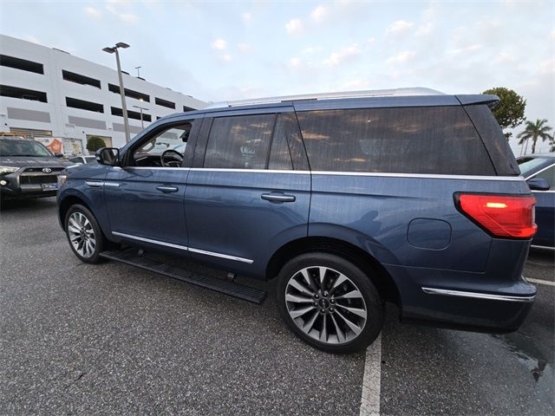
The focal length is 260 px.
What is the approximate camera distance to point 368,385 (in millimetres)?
1770

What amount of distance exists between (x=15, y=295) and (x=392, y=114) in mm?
4047

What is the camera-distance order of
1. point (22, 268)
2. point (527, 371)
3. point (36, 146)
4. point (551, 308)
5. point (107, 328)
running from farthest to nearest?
1. point (36, 146)
2. point (22, 268)
3. point (551, 308)
4. point (107, 328)
5. point (527, 371)

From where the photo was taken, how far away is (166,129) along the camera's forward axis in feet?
9.50

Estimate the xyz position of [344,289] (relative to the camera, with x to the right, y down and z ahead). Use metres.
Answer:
(0.51, 0.61, 1.96)

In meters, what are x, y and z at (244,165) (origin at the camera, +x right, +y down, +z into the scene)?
(-0.28, -0.36, 2.25)

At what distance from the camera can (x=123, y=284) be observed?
3.03 m

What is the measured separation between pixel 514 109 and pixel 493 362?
99.3 ft

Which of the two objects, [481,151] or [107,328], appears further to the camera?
[107,328]

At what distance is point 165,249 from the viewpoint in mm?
2750

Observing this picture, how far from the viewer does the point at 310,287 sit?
2062 millimetres

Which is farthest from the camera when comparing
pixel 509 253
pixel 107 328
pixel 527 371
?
pixel 107 328

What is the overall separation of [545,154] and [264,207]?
4.67 meters

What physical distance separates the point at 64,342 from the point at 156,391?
40.1 inches

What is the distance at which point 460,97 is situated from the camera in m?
1.70

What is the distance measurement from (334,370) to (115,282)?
8.56 feet

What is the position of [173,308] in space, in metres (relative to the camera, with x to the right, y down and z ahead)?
(-1.04, 1.00, 2.59)

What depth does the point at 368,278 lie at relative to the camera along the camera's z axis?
1871 millimetres

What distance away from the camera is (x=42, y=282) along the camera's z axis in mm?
3055

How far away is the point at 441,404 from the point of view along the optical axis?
1.64m

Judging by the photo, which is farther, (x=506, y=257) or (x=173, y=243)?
(x=173, y=243)

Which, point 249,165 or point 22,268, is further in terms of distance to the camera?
point 22,268

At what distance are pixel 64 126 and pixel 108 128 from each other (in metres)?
6.97
